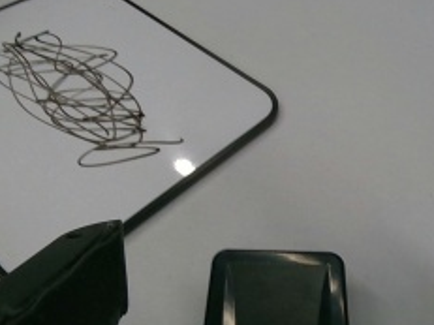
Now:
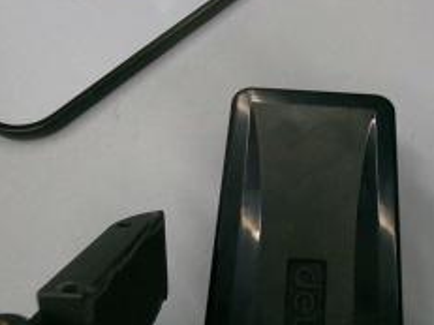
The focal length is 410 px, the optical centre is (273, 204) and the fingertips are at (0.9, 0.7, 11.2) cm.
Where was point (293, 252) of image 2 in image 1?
out of view
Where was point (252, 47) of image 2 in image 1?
[230, 206]
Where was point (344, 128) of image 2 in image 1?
[303, 281]
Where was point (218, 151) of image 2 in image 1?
[202, 296]
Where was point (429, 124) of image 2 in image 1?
[379, 266]
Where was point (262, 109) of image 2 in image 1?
[236, 267]
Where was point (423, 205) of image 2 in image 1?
out of view
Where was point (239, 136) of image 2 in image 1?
[218, 289]
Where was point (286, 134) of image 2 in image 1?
[255, 287]
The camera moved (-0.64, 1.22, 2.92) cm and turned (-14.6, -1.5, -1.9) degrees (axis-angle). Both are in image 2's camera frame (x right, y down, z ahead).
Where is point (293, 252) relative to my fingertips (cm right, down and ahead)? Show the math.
Same point in image 1: out of view, so can't triangulate
Depth by eye ≈ 10.7 cm
Right of the camera = (x − centre x) × depth / focal length = (293 − 273) × 10.7 / 410 = 0.5 cm
Down from the camera = (y − centre y) × depth / focal length = (252 − 204) × 10.7 / 410 = 1.3 cm
Offset = (right, down, depth) − fingertips = (0.5, 1.3, 10.7) − (0.9, 0.7, 11.2) = (-0.4, 0.6, -0.5) cm
If I closed now, would that point be between the fingertips? yes
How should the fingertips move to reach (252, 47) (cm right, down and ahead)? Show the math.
Same point in image 1: (230, 206)
Lens distortion: small
Corrected for the turn = (230, 206) rotated by (14.6, 1.5, 1.9) degrees = (241, 98)
Parallax in y = 98 − 47 = 51 px
Pixels from centre = 98 − 204 = -106 px
Depth = (focal length × move down − pixels from centre × move ahead) / parallax = (410 × 1.22 − (-106) × 2.92) / 51 = (500.2 − (-309.52)) / 51 = 809.72 / 51 = 15.9 cm
Right of the camera = (x − centre x) × depth / focal length = (252 − 273) × 15.9 / 410 = -0.8 cm
Down from the camera = (y − centre y) × depth / focal length = (47 − 204) × 15.9 / 410 = -6.1 cm
Offset = (right, down, depth) − fingertips = (-0.8, -6.1, 15.9) − (0.9, 0.7, 11.2) = (-1.7, -6.8, 4.7) cm
If I closed now, would that point be between the fingertips? no
